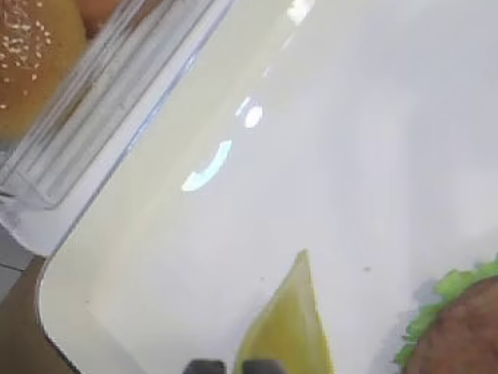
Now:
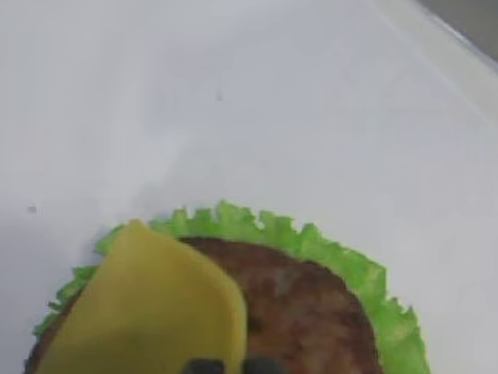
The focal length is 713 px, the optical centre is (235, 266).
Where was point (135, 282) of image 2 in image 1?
[482, 308]
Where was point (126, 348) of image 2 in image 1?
[483, 361]
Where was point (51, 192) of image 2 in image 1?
[381, 255]
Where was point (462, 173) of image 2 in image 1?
out of view
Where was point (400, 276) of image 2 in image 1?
out of view
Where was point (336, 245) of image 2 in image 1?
out of view
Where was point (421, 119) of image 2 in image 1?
out of view
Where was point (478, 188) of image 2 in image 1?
out of view
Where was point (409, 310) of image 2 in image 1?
out of view
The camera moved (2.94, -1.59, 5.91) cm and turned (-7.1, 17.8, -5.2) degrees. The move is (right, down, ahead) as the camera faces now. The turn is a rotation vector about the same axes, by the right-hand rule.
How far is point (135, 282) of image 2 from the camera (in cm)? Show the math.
In image 1: (482, 308)
Lens distortion: small
With the camera's turn undone = (482, 308) rotated by (7.1, -17.8, 5.2) degrees = (251, 230)
Disparity in x = 251 − 135 = 116 px
Pixels from centre = 251 − 235 = 16 px
Depth = (focal length × move right − pixels from centre × move ahead) ÷ disparity = (713 × 2.94 − 16 × 5.91) ÷ 116 = (2096.22 − 94.56) ÷ 116 = 2001.66 ÷ 116 = 17.3 cm
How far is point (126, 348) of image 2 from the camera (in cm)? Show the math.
In image 1: (483, 361)
Lens distortion: small
With the camera's turn undone = (483, 361) rotated by (7.1, -17.8, 5.2) degrees = (246, 280)
Disparity in x = 246 − 126 = 120 px
Pixels from centre = 246 − 235 = 11 px
Depth = (focal length × move right − pixels from centre × move ahead) ÷ disparity = (713 × 2.94 − 11 × 5.91) ÷ 120 = (2096.22 − 65.01) ÷ 120 = 2031.21 ÷ 120 = 16.9 cm
